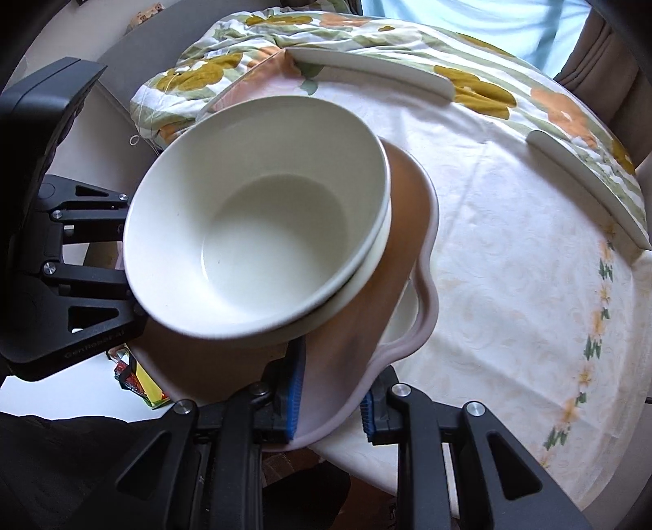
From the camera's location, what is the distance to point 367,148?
0.093 meters

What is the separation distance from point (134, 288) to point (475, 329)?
0.704 ft

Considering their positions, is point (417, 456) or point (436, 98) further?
point (436, 98)

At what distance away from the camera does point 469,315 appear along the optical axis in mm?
169

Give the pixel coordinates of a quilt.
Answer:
(228, 65)

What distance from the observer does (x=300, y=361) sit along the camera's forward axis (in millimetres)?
94

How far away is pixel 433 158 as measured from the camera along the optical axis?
20.9 centimetres

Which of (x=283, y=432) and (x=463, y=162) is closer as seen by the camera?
(x=283, y=432)

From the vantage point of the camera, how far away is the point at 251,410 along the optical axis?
71 millimetres

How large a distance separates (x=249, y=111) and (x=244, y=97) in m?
0.251

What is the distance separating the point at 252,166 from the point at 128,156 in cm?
117.7

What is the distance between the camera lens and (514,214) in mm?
183

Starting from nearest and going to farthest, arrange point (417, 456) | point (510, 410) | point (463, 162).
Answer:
point (417, 456) < point (510, 410) < point (463, 162)

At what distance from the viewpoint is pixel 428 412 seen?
6.7 centimetres

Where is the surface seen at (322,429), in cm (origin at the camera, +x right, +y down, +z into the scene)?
(-0.1, 5.3, 7.6)

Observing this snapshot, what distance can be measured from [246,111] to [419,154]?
0.573ft

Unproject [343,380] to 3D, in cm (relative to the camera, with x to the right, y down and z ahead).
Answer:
(0.6, 4.0, 9.1)

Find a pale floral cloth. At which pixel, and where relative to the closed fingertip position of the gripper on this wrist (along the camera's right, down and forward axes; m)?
(509, 265), offset (0.156, -0.048, 0.044)

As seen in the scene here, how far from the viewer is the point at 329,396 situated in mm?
89

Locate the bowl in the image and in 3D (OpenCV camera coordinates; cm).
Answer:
[261,237], at (-3.5, -2.2, 12.8)
